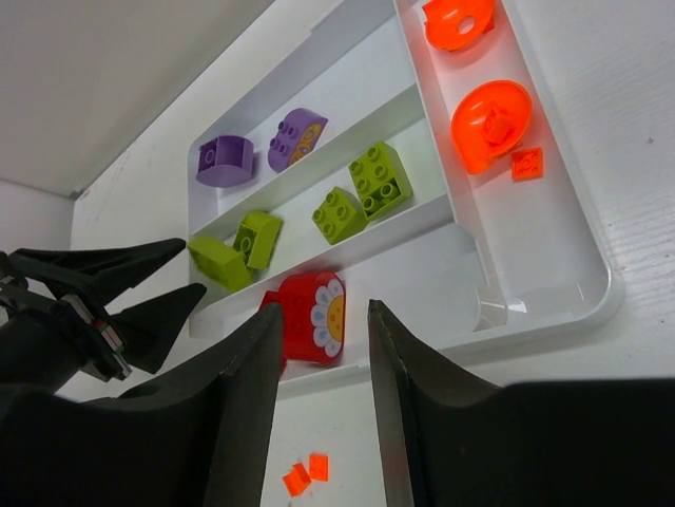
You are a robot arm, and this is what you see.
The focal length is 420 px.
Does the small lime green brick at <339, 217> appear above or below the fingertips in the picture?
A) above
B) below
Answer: A
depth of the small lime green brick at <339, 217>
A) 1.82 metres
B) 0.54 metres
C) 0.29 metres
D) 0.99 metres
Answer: C
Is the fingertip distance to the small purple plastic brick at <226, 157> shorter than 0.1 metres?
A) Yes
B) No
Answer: B
